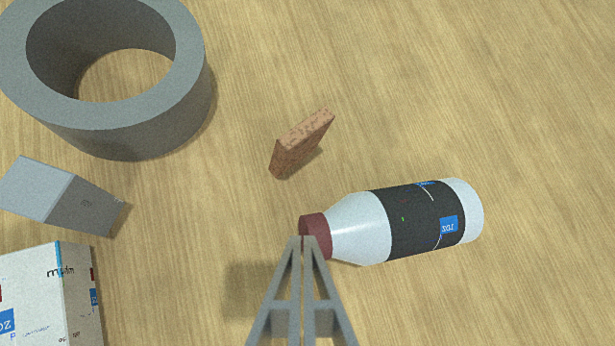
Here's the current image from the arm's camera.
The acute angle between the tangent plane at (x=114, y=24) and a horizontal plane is 90 deg.
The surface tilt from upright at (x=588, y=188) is 90 deg.
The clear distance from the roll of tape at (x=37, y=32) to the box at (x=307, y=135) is 0.06 m.
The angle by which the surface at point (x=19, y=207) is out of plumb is 89 deg.
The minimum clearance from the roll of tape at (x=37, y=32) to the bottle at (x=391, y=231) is 0.10 m.
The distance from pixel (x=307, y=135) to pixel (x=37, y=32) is 0.17 m.
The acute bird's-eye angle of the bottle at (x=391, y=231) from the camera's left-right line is 12 deg.
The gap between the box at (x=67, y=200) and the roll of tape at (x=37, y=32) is 0.02 m.
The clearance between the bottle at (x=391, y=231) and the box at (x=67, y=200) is 0.11 m.
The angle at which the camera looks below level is 68 deg.
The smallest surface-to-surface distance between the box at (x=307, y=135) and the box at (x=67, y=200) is 0.10 m.
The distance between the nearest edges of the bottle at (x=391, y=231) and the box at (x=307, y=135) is 0.03 m.
